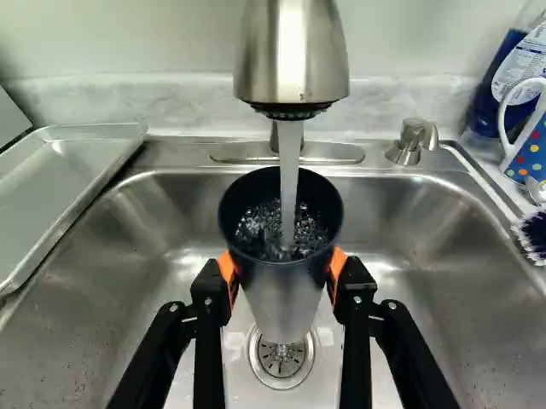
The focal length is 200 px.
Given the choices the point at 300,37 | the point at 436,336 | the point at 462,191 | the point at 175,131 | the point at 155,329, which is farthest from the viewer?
the point at 175,131

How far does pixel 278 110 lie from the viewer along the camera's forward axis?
0.082m

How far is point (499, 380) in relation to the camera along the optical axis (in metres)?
0.224

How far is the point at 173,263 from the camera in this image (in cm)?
41.2

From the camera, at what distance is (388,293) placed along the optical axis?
1.275ft

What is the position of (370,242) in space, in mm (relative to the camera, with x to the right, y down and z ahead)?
(179, 59, 404)

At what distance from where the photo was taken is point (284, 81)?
7.5cm

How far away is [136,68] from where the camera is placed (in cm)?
35.2

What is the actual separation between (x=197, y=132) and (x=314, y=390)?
493 millimetres

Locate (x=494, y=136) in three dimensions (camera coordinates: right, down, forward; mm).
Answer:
(348, -124, 322)

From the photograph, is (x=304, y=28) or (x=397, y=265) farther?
(x=397, y=265)

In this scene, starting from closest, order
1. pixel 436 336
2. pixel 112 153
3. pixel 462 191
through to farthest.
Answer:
pixel 462 191 < pixel 436 336 < pixel 112 153

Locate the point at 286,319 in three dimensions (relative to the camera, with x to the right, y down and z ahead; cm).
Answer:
(0.4, 7.6, 14.4)

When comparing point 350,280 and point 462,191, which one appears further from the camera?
point 462,191

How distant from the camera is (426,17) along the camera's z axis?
29.0 cm

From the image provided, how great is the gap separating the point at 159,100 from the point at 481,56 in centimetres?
55.5

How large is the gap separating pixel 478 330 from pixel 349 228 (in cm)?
22.0

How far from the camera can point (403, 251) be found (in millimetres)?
387

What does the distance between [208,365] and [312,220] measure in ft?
0.334

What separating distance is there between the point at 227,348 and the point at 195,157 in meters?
0.334

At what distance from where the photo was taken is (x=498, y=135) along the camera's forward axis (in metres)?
0.315

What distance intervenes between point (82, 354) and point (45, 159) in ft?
1.161

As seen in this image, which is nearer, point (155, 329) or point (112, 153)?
point (155, 329)
